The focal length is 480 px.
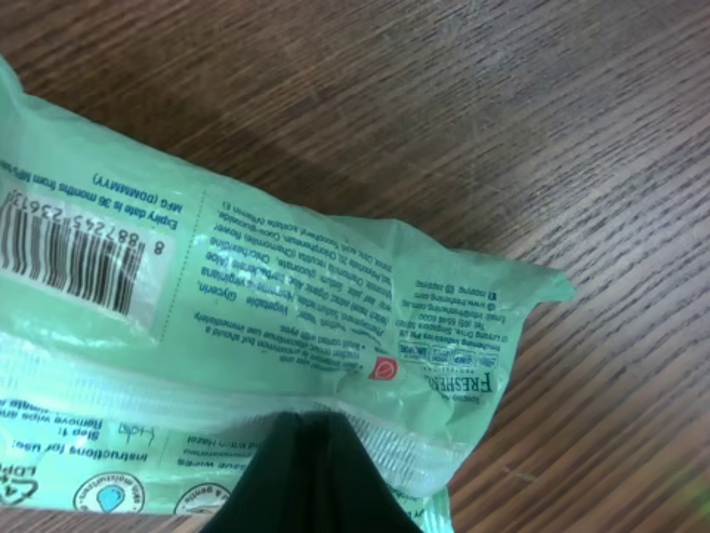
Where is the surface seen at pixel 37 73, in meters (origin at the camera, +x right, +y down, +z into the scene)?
(-0.060, -0.037, 0.086)

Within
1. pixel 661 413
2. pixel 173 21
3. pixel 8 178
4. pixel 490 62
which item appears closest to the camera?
pixel 8 178

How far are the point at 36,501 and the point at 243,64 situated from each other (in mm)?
92

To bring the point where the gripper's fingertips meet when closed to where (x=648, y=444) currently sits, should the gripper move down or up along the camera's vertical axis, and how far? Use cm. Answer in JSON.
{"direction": "down", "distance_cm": 2.8}

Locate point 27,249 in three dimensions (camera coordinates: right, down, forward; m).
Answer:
(-0.050, -0.003, 0.068)

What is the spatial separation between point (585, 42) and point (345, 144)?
0.223 feet

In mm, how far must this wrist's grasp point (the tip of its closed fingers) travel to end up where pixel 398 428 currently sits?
18

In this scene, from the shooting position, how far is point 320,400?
9.1 centimetres

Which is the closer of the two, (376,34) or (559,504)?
(376,34)

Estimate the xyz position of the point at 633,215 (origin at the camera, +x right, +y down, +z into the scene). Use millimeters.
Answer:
(80, -15, 145)

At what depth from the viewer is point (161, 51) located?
3.64 inches

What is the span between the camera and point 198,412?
3.34 inches

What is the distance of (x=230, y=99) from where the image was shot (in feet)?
0.325

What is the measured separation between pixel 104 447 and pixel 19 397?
0.66 inches

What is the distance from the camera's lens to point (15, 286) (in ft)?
0.226

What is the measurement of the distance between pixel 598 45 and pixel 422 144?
5.4cm

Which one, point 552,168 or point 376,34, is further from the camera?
point 552,168

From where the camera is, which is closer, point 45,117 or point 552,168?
point 45,117

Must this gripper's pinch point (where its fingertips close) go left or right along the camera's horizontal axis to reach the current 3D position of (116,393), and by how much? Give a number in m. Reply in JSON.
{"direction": "left", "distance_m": 0.032}

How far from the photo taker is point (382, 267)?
99 mm

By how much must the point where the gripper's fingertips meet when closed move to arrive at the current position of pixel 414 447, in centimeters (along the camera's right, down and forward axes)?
(2.1, 0.3, 0.5)

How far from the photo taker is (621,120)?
5.32 inches

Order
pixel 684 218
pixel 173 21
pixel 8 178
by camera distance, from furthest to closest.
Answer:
pixel 684 218
pixel 173 21
pixel 8 178

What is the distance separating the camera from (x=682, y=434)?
0.179 meters

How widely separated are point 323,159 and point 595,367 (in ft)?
0.360

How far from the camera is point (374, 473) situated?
0.069 metres

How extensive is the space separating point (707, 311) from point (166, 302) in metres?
0.172
